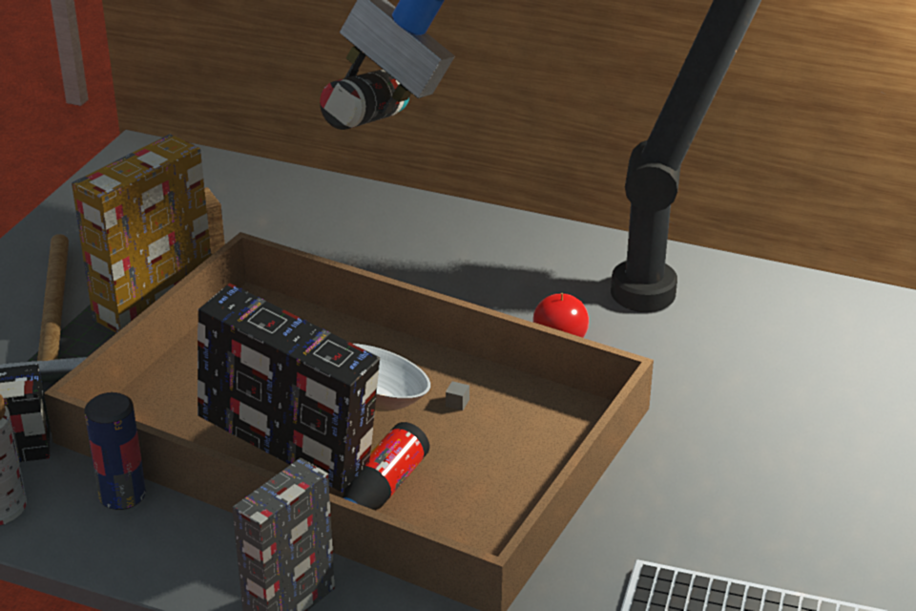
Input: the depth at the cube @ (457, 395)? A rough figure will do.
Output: By my estimate, the cube @ (457, 395) is 195 cm from the camera.
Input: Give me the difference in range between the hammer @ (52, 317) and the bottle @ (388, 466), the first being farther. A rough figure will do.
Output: The camera's distance to the hammer @ (52, 317) is greater than its distance to the bottle @ (388, 466) by 28 cm.
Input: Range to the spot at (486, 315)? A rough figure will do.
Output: The camera is separated from the spot at (486, 315) by 201 cm.
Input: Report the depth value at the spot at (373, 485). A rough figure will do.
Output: By my estimate, the spot at (373, 485) is 178 cm from the camera.
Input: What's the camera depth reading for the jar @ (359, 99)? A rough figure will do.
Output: The depth of the jar @ (359, 99) is 200 cm.
